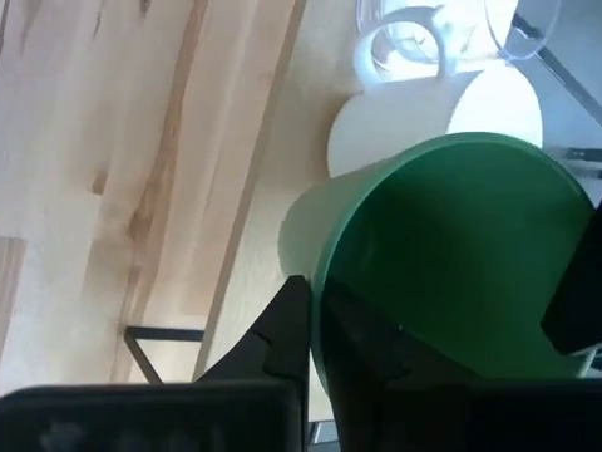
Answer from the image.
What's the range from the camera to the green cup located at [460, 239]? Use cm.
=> 14.6 centimeters
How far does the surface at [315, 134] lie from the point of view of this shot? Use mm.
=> 249 millimeters
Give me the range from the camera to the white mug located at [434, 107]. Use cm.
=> 18.8 centimeters
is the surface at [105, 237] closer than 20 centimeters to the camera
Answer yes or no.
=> no
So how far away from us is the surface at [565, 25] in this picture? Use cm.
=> 223.1 centimeters
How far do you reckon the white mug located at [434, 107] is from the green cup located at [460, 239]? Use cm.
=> 7.2 centimeters
